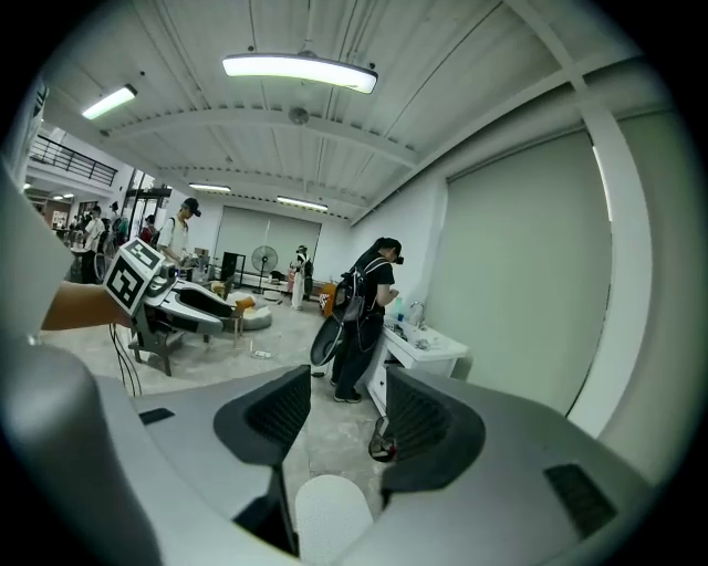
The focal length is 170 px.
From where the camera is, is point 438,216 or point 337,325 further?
point 438,216

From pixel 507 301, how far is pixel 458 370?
2.295 feet

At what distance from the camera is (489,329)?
1.04m

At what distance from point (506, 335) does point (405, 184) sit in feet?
8.40

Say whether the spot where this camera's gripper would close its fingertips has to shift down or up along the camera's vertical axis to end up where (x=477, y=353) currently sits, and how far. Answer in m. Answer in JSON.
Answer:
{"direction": "down", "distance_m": 0.492}

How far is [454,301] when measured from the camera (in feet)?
4.72

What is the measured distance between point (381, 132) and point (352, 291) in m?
1.92

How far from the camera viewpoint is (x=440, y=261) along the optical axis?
1699 millimetres

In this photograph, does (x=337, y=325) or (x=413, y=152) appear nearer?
(x=337, y=325)

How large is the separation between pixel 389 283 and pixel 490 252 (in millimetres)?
903

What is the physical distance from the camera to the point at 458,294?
140.2cm

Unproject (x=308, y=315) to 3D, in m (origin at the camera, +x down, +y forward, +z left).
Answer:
(0.709, 3.661, 1.008)

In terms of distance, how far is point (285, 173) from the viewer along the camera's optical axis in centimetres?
287.3

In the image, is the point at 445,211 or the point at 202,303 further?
the point at 445,211

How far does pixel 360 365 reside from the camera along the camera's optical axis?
131.2 centimetres

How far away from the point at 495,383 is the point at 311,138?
330.7 cm

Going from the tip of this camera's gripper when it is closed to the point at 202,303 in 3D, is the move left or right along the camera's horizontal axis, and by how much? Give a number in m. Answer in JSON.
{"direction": "left", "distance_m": 0.260}

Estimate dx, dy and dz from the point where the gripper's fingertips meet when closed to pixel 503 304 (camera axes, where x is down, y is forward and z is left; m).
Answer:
(0.096, 0.867, -1.110)

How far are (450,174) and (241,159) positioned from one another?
3487mm

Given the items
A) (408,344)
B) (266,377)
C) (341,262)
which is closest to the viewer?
(266,377)

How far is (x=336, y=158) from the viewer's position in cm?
227.4

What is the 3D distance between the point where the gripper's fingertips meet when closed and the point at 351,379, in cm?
143.3

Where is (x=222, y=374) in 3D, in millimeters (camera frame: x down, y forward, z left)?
(850, 1229, 1224)

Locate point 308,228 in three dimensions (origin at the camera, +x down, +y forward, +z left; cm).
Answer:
(-160.7, 457.6, 128.4)

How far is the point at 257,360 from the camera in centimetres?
161.3

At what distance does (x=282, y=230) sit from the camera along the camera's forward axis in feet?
14.71

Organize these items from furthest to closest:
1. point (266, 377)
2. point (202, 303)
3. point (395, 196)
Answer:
point (395, 196) → point (202, 303) → point (266, 377)
